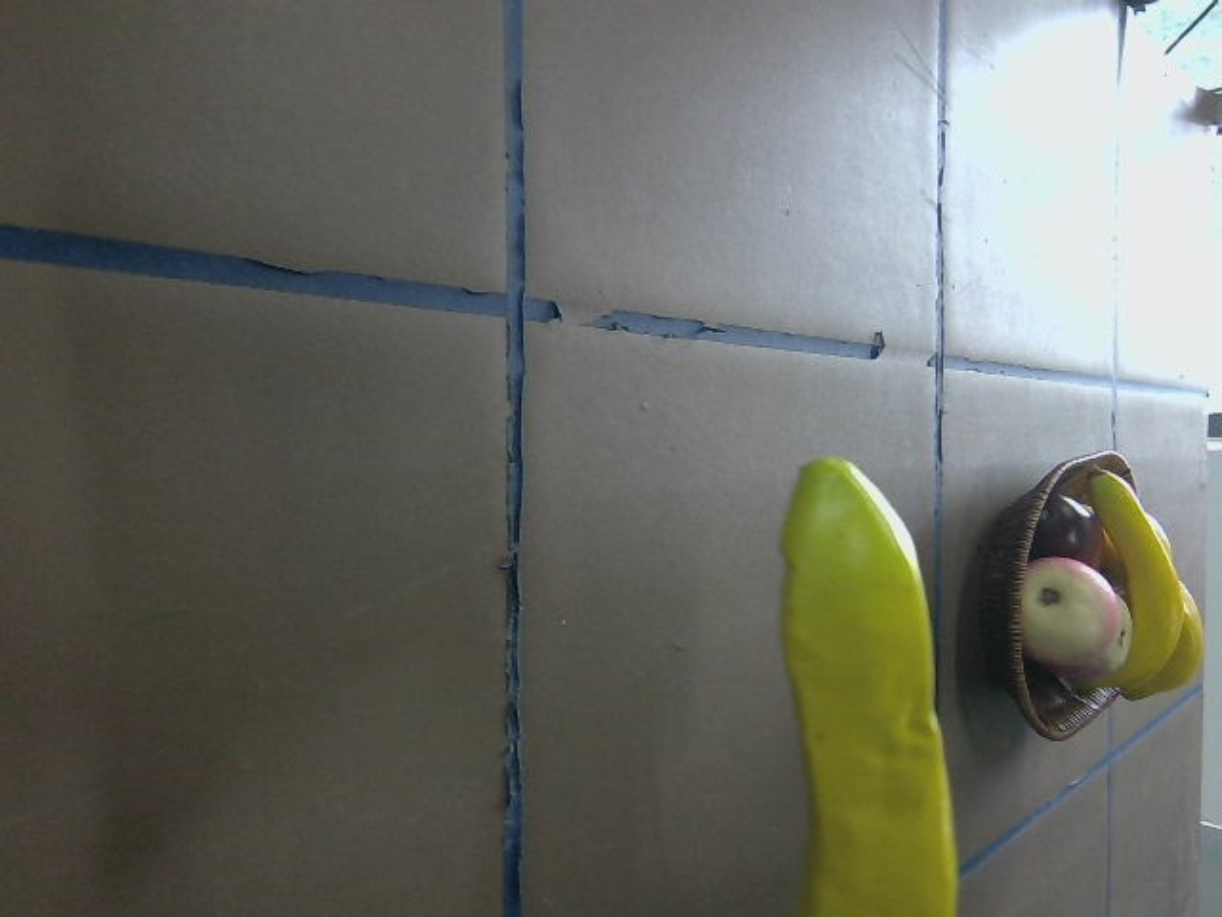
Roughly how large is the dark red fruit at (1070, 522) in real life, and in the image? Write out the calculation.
True span: about 4.6 cm
Endpoints: (1066, 556), (1074, 499)
Span in the image = sqrt((1074 - 1066)^2 + (556 - 499)^2) = 58 px
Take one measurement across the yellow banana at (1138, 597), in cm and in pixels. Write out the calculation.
True span: about 15.4 cm
Endpoints: (1133, 492), (1143, 681)
Span in the image = sqrt((1143 - 1133)^2 + (681 - 492)^2) = 189 px
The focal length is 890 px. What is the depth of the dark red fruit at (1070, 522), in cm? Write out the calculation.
Distance = focal length * true span / span in the image = 890 * 4.6 / 58 = 70.6 cm
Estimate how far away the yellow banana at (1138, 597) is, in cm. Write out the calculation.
Distance = focal length * true span / span in the image = 890 * 15.4 / 189 = 72.5 cm
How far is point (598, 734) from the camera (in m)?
0.417
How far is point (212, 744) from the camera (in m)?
0.294
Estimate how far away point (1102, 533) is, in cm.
73.0
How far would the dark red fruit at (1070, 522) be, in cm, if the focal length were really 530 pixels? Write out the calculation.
Distance = focal length * true span / span in the image = 530 * 4.6 / 58 = 42.0 cm
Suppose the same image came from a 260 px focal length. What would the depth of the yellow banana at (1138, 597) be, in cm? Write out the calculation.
Distance = focal length * true span / span in the image = 260 * 15.4 / 189 = 21.2 cm
